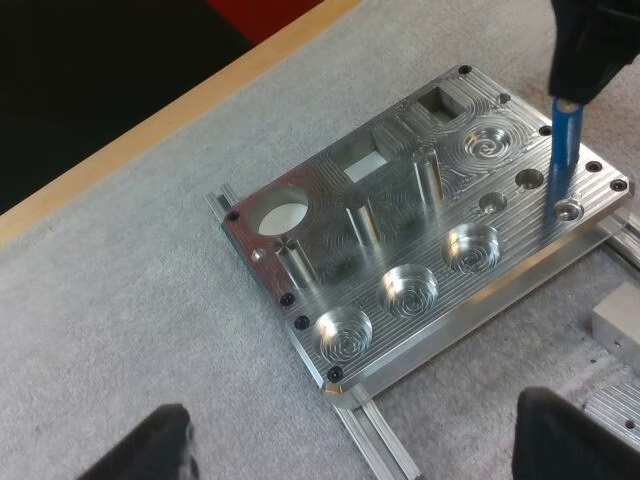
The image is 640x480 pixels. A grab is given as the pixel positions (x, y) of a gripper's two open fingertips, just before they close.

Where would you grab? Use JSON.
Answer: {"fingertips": [[271, 284], [328, 254]]}

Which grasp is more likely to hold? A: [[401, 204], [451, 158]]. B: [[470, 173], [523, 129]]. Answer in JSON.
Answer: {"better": "A", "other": "misses"}

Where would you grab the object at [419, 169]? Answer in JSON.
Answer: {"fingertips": [[406, 166], [455, 199]]}

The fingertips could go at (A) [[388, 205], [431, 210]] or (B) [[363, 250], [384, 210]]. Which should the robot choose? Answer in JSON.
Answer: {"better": "B", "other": "finger_hits_object"}

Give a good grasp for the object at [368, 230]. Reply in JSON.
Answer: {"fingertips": [[341, 237], [392, 218]]}

